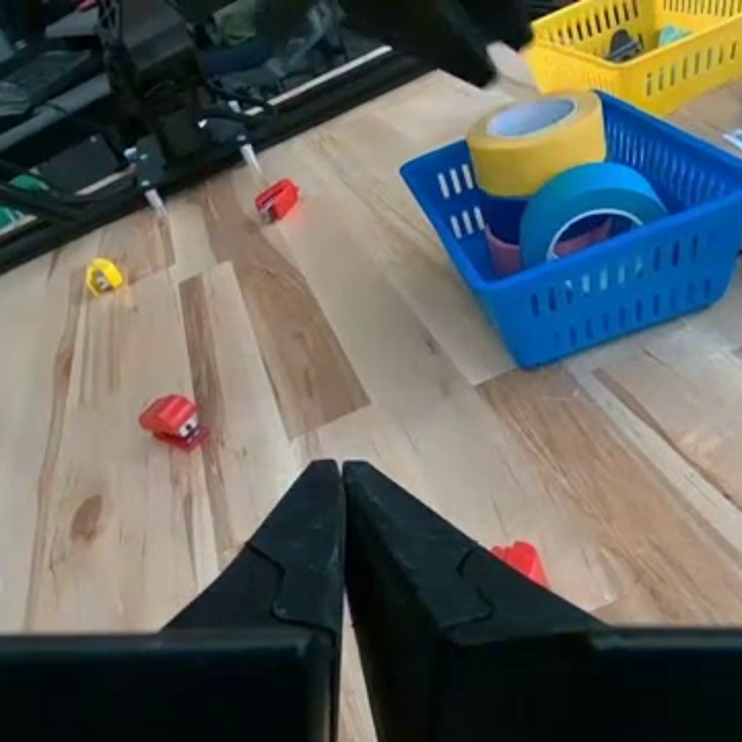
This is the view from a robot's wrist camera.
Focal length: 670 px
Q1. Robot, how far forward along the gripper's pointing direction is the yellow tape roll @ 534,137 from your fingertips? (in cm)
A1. 21.9 centimetres.

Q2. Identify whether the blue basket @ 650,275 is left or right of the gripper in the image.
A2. Right.

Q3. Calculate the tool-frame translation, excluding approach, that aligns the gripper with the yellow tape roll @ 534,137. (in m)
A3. 0.102 metres to the right; 0.051 metres up.

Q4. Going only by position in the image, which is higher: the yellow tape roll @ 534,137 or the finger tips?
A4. The yellow tape roll @ 534,137.

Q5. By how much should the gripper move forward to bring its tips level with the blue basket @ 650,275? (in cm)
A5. 16.4 centimetres.

